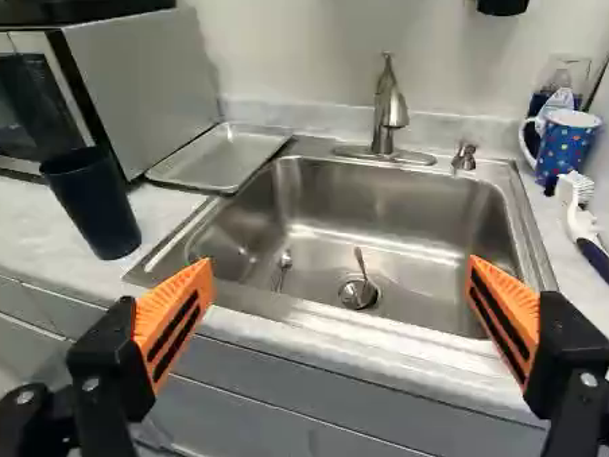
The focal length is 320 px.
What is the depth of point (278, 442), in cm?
62.0
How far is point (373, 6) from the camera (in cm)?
72.6
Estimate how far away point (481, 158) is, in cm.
78.0
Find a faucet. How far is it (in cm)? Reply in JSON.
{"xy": [390, 109], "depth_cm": 55.5}
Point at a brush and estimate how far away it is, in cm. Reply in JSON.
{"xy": [596, 248], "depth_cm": 48.4}
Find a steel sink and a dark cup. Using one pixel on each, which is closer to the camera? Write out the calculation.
Steel sink: at (398, 210), depth ≈ 79.8 cm
Dark cup: at (96, 200), depth ≈ 46.1 cm
Comparison: 46.1 < 79.8
Closer: dark cup
